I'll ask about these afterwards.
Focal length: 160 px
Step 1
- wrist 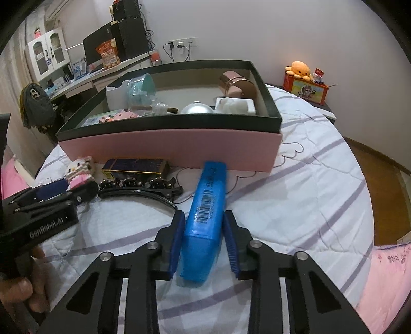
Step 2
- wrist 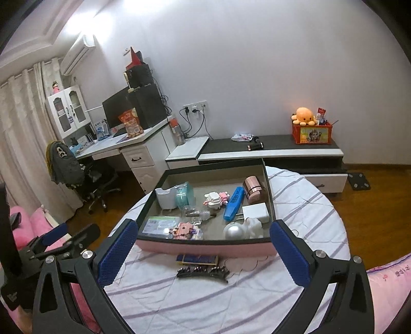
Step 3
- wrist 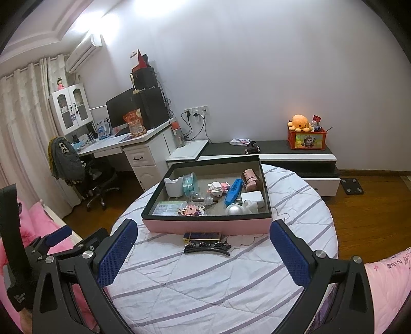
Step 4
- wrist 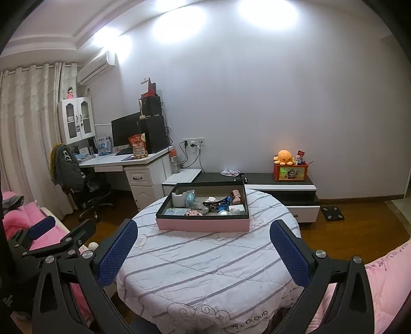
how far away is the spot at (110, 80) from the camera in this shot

In this image, the depth of the spot at (110, 80) is roughly 169.4 cm.

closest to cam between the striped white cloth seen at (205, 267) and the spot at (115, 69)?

When the striped white cloth seen at (205, 267) and the spot at (115, 69) are compared by distance to the camera, the closer is the striped white cloth seen at (205, 267).

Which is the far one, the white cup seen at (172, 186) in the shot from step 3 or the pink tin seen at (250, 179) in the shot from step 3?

In terms of distance to the camera, between the white cup seen at (172, 186) in the shot from step 3 and the pink tin seen at (250, 179) in the shot from step 3 the larger belongs to the white cup.

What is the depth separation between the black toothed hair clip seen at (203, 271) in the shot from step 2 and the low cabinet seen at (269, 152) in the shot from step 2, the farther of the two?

Along the viewing axis, the low cabinet seen at (269, 152) in the shot from step 2 lies beyond the black toothed hair clip seen at (203, 271) in the shot from step 2 by 83.4 cm.

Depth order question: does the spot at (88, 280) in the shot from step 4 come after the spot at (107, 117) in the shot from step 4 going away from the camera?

No.

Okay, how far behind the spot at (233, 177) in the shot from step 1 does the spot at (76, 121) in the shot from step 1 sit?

Behind the spot at (233, 177) in the shot from step 1, at a greater camera distance, sits the spot at (76, 121) in the shot from step 1, by 3.8 cm.

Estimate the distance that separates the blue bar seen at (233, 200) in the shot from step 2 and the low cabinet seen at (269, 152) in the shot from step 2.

Between the blue bar seen at (233, 200) in the shot from step 2 and the low cabinet seen at (269, 152) in the shot from step 2, the distance is 87.3 cm.

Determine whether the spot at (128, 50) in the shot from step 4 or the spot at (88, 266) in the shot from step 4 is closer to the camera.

In the depth comparison of the spot at (128, 50) in the shot from step 4 and the spot at (88, 266) in the shot from step 4, the closer one is the spot at (88, 266) in the shot from step 4.

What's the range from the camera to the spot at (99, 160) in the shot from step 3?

Along the camera's viewing axis, the spot at (99, 160) in the shot from step 3 is 169.1 cm out.

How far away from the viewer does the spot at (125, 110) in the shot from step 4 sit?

The spot at (125, 110) in the shot from step 4 appears at a camera distance of 179.9 cm.

